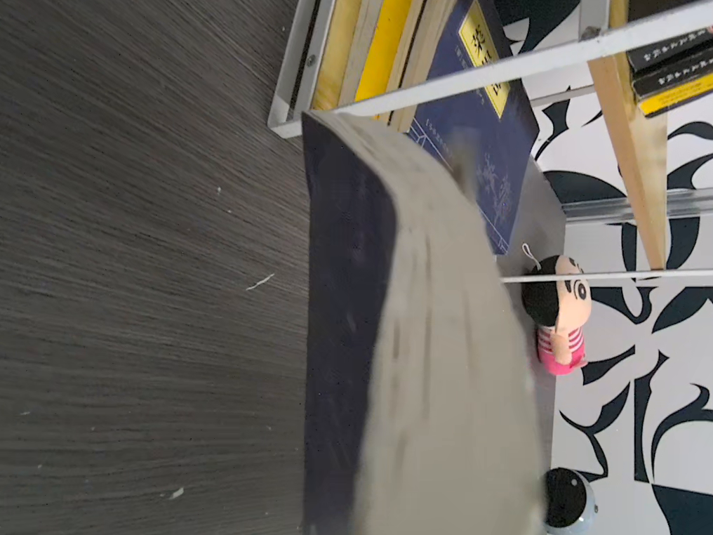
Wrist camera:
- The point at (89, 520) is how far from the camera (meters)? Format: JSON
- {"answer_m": 0.231}
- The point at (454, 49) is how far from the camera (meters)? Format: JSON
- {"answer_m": 0.331}
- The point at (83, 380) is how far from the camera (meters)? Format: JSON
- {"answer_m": 0.232}
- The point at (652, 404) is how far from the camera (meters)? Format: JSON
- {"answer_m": 0.747}
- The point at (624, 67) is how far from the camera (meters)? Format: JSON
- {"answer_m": 0.212}
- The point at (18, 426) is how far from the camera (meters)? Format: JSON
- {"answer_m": 0.215}
